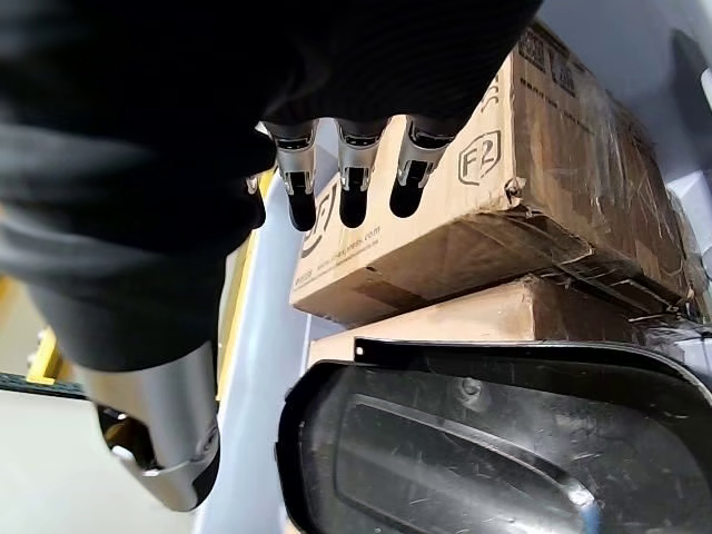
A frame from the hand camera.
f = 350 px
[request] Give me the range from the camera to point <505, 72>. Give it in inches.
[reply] approximately 9.5 inches
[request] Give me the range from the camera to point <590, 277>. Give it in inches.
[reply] approximately 10.5 inches
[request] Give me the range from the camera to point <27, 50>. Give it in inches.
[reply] approximately 1.5 inches
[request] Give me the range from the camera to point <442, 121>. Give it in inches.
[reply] approximately 3.5 inches
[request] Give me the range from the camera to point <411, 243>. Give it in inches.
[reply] approximately 10.1 inches
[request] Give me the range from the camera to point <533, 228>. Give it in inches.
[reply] approximately 8.9 inches
